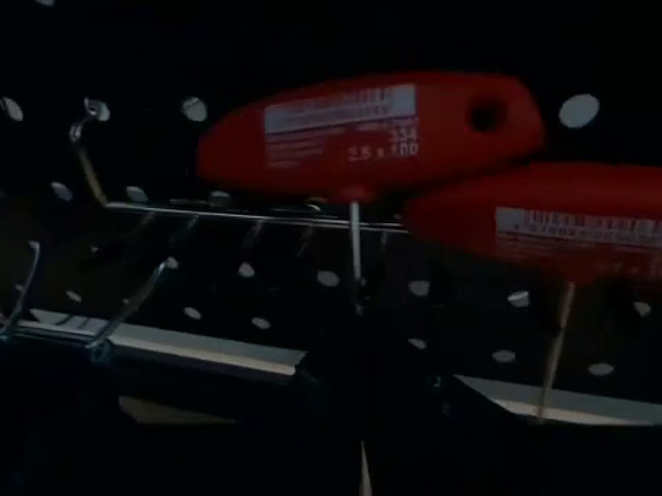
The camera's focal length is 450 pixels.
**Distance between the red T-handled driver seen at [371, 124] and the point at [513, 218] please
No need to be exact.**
approximately 4 cm

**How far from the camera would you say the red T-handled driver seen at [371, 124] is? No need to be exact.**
approximately 9 cm

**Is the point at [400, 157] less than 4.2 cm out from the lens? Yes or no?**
no

